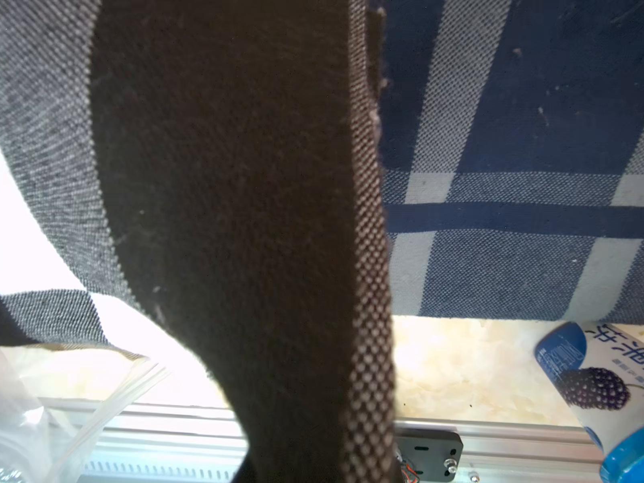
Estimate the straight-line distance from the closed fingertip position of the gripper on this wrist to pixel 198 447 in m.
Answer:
0.344

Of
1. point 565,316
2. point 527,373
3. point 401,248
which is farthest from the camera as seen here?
point 527,373

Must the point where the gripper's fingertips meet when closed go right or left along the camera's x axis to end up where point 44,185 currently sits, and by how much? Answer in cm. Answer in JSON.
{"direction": "left", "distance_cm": 6.0}

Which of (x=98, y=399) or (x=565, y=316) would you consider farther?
(x=98, y=399)

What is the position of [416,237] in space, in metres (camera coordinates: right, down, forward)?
(0.066, -0.003, 0.198)

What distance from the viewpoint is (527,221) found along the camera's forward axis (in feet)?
0.665

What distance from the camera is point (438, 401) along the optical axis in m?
0.307

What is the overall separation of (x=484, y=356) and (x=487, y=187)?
0.177 metres

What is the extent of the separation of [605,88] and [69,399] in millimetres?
560

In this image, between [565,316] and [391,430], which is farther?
[565,316]

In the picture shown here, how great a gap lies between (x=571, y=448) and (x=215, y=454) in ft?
1.373

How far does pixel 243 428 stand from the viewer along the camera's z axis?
5.7cm

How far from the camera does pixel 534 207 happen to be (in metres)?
0.199

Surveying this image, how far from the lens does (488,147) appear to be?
176mm

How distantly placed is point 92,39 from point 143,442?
439mm

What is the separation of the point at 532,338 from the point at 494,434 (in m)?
0.124

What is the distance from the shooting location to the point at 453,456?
0.318 metres

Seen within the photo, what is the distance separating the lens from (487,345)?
280 mm

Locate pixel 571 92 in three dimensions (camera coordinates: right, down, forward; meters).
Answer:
(0.146, -0.082, 0.171)

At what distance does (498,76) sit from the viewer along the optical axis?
159 millimetres

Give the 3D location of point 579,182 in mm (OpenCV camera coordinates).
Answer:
(171, -37, 196)

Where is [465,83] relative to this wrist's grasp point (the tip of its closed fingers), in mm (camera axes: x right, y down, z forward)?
(88, -132, 63)

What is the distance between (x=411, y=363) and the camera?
0.287 m

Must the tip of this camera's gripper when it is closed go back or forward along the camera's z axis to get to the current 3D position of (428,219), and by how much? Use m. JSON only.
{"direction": "forward", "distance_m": 0.096}

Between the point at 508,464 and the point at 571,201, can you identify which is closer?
the point at 571,201

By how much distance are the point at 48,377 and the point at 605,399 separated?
53.6cm

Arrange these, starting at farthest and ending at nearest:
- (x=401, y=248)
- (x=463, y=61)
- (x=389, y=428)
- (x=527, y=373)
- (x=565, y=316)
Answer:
(x=527, y=373), (x=565, y=316), (x=401, y=248), (x=463, y=61), (x=389, y=428)
